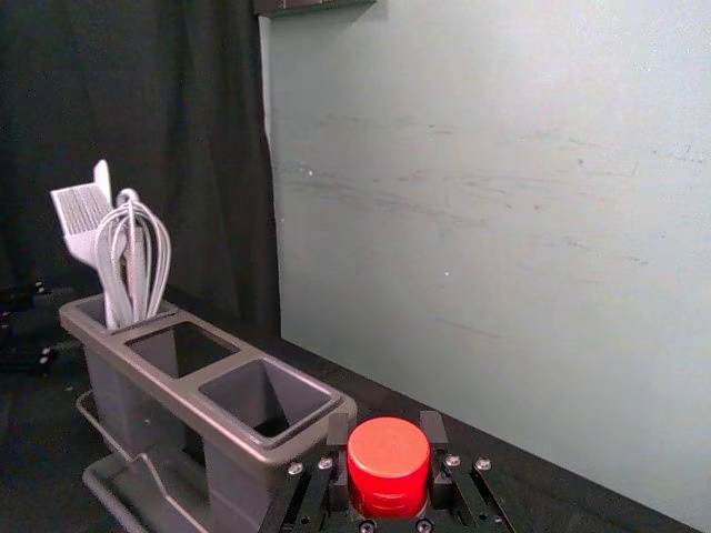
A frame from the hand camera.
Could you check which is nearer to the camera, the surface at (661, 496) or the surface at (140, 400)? surface at (140, 400)
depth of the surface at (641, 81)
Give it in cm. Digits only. 52.5
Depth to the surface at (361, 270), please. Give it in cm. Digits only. 87.2
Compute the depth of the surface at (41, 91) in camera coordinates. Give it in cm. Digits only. 69.9
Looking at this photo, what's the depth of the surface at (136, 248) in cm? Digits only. 30.9
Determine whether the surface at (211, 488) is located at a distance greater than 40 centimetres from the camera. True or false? False
